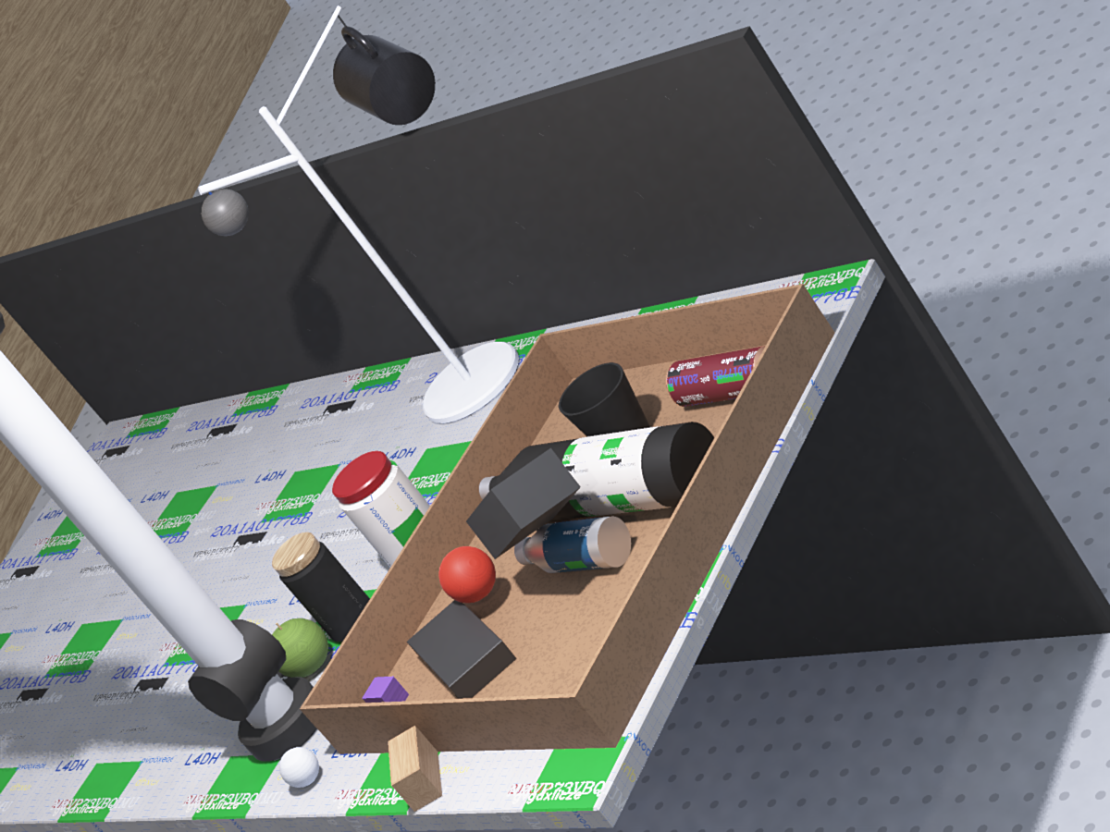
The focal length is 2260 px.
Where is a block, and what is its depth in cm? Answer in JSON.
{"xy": [414, 768], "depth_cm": 226.9}
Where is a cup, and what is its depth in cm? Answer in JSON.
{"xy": [602, 402], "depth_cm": 253.4}
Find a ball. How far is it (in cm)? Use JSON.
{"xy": [299, 767], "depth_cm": 241.6}
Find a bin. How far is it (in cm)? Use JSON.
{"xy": [523, 503], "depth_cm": 234.9}
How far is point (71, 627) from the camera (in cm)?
307.3
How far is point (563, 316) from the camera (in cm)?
291.5
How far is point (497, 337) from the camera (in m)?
3.00
